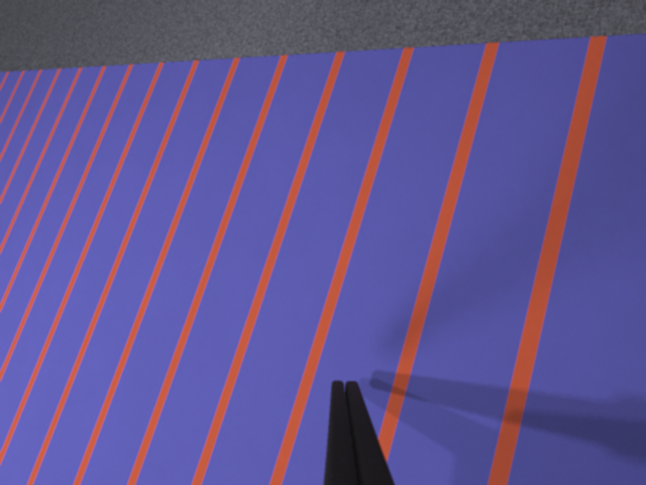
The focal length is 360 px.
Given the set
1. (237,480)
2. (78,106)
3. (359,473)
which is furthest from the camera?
(78,106)

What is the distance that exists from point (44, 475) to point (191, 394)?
142mm

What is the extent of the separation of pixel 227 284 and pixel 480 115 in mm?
174

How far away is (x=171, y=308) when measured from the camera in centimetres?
24.1

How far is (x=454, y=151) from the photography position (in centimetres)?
18.4

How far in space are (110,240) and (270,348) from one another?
0.584ft

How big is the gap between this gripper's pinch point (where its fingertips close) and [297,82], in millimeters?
197

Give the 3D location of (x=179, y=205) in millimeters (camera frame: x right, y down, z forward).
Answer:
(-107, -27, 264)

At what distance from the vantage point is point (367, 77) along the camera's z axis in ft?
0.722

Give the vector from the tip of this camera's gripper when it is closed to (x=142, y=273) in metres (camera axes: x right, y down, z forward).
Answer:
(-0.143, -0.043, 0.101)

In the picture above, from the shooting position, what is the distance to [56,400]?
26.7 centimetres

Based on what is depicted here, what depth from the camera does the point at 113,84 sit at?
350mm

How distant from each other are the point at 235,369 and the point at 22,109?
0.446m

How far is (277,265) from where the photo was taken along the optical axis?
0.699 feet

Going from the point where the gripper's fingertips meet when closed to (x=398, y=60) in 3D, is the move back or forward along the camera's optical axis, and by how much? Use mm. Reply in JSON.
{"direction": "forward", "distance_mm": 53}

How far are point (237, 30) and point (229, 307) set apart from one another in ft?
5.610

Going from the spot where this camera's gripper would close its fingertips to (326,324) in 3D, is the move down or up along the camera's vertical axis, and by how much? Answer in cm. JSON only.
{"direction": "up", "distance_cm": 2.2}

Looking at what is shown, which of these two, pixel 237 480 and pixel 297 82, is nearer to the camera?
pixel 237 480

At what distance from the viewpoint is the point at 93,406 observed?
9.78 inches

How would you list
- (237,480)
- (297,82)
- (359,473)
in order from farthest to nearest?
1. (297,82)
2. (237,480)
3. (359,473)

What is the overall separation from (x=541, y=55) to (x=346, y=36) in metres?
1.299

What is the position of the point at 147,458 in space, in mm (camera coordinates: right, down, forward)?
(-107, 132, 217)

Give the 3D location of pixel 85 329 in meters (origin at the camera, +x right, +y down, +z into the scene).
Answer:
(-0.183, 0.067, 0.273)

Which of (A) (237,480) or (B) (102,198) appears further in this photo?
(B) (102,198)

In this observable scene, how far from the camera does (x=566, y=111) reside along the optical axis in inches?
6.53

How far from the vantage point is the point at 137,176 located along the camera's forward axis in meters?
0.295

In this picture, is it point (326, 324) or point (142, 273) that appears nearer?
point (326, 324)
